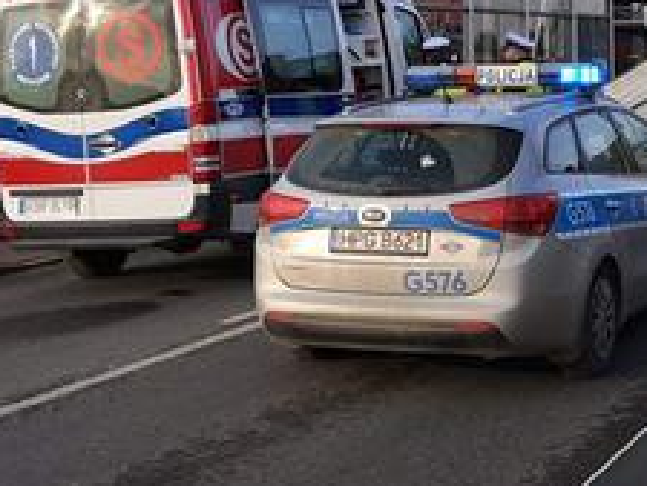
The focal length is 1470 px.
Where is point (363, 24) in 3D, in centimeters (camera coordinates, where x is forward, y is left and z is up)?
(1446, -40, 215)

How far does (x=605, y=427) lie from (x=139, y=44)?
5.76 meters

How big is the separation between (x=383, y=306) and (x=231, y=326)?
2.44 meters

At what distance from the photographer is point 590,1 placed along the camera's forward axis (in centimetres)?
4150

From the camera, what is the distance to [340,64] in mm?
13111

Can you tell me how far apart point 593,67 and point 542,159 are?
8.09 feet

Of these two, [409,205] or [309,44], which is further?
[309,44]

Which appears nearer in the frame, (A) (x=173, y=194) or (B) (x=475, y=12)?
(A) (x=173, y=194)

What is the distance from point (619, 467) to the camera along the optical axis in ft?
19.8

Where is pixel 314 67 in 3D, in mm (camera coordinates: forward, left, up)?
(12691, 70, 1510)

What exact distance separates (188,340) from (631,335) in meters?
2.76

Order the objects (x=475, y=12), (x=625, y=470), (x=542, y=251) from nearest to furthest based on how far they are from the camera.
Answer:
(x=625, y=470) < (x=542, y=251) < (x=475, y=12)

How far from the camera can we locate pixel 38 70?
11726 mm

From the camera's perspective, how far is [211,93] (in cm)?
1115

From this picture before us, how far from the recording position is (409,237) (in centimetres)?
752

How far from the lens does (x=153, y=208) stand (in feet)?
37.1

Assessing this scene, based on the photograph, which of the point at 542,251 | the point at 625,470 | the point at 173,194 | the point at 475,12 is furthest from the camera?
the point at 475,12

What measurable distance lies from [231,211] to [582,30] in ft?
103

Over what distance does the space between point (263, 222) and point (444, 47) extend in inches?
290

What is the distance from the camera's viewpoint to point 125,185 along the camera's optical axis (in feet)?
37.4

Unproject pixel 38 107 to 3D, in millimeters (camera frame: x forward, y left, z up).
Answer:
(11720, 2195, 1056)

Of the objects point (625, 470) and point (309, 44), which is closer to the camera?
point (625, 470)

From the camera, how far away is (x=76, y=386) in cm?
819
